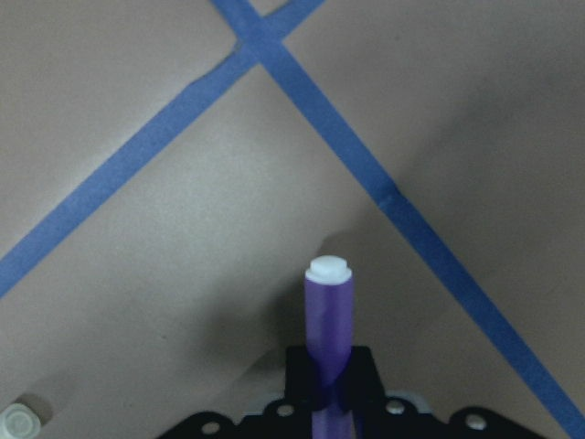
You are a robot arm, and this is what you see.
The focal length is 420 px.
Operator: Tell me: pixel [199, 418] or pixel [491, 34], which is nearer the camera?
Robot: pixel [199, 418]
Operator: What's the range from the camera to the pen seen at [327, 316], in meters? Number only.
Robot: 0.133
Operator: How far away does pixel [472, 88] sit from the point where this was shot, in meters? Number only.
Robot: 0.148
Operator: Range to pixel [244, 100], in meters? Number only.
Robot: 0.146
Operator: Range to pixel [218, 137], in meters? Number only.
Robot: 0.149
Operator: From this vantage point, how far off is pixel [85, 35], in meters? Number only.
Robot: 0.140
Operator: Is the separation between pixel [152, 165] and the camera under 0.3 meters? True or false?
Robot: true
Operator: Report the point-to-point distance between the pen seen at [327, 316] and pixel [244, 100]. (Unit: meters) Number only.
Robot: 0.078
